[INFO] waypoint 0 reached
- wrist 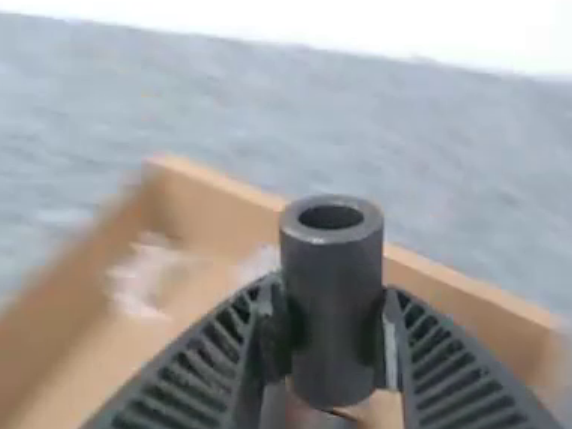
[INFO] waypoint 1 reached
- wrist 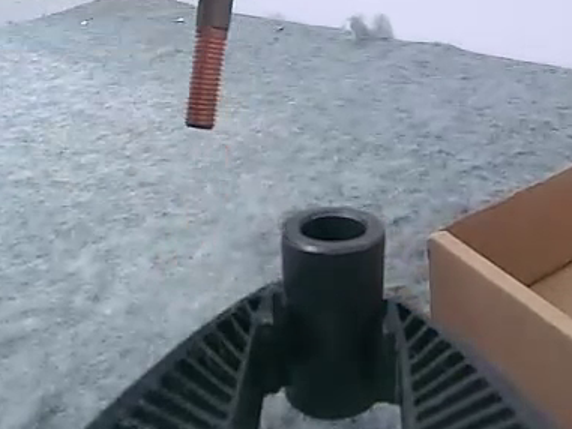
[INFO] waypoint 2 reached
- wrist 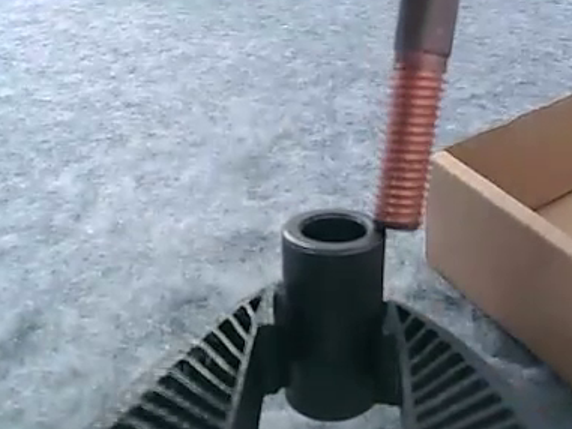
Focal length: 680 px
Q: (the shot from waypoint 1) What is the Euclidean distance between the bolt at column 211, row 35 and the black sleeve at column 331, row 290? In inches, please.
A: 4.3
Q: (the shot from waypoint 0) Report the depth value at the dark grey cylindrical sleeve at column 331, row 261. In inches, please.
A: 4.1
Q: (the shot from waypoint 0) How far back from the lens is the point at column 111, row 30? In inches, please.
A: 15.5
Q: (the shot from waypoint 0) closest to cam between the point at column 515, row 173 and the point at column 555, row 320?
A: point at column 555, row 320
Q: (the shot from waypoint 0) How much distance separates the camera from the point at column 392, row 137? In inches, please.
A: 12.8
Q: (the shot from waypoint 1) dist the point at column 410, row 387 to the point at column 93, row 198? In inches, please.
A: 9.4
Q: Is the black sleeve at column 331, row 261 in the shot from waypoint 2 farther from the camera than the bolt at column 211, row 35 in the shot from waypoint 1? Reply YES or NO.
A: NO.
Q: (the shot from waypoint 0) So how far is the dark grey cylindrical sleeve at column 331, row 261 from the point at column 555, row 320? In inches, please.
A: 5.2
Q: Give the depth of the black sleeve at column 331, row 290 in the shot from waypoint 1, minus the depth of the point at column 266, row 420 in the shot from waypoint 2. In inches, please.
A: -2.0
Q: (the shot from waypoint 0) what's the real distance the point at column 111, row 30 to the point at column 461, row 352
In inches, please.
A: 13.6
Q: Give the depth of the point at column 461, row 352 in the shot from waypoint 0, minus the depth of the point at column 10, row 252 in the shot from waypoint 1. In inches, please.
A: -7.1
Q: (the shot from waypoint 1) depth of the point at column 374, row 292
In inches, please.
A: 4.5
